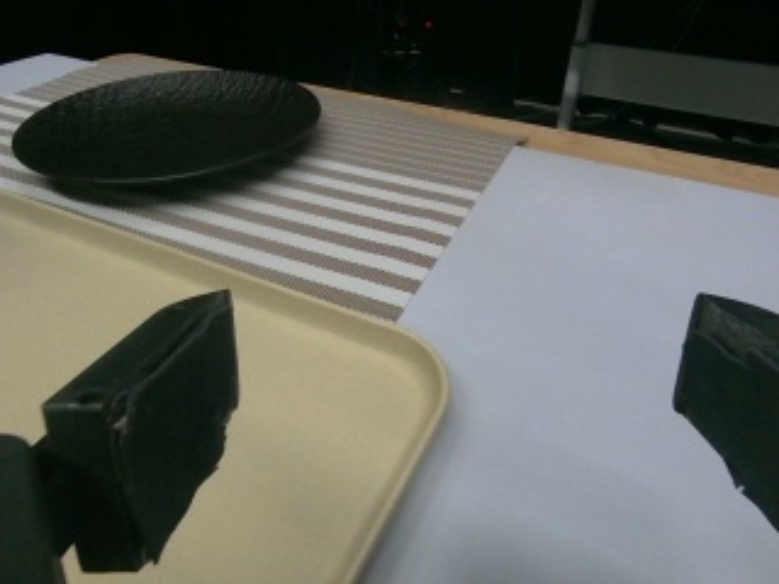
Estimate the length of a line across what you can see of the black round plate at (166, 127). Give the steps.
Physical size ≈ 20.3 cm
Opposite edges: (13, 150), (316, 103)
Size in the image = √((316 - 13)² + (150 - 103)²) = 307 px
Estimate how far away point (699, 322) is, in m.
0.084
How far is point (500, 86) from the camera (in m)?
1.669
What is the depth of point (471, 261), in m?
0.285
